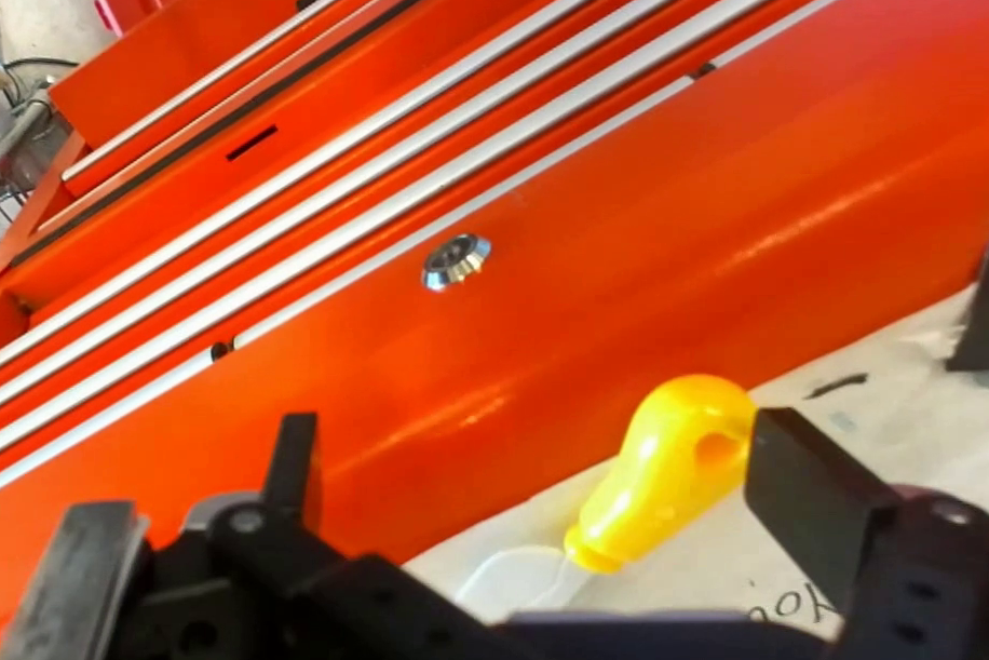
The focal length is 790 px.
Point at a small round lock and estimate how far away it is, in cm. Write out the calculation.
Pixel: (456, 260)
Edges: (424, 281), (487, 240)
Size in the image = √((487 - 424)² + (281 - 240)²) = 75 px
True size ≈ 2.2 cm
Depth = focal length · true size / size in the image = 790 · 2.2 / 75 = 23.2 cm
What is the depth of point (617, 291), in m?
0.19
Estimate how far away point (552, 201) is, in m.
0.23
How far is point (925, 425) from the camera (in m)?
0.18
